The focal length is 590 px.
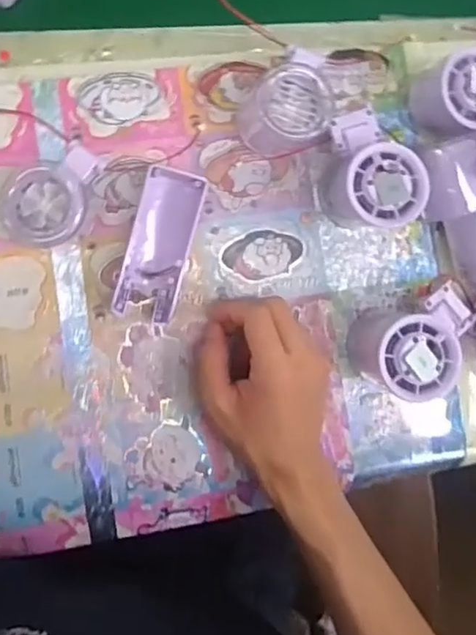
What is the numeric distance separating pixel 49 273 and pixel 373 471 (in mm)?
289

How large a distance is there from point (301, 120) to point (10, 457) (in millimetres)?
314

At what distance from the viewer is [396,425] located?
493mm

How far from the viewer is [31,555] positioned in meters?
0.445

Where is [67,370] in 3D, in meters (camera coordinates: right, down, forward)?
(-0.124, 0.037, 0.425)

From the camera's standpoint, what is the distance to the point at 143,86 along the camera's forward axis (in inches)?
16.25

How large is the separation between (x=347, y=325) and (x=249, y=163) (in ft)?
0.472

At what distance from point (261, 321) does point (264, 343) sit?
0.014m

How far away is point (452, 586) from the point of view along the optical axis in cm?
92.1

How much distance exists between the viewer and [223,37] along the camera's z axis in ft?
1.439

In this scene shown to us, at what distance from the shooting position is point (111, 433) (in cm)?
43.9

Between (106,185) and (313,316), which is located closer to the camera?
(106,185)

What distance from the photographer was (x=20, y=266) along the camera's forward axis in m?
0.411

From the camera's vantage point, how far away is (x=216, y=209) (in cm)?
44.0

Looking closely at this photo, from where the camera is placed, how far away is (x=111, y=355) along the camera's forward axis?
43.2cm

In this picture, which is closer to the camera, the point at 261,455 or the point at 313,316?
the point at 261,455

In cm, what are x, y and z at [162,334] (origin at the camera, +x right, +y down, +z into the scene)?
(-5.7, 1.1, 44.1)

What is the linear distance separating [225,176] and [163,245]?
74 millimetres

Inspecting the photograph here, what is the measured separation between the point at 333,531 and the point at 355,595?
0.118ft

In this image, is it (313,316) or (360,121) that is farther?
(313,316)

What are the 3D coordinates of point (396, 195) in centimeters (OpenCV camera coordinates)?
(10.7, -8.6, 41.3)
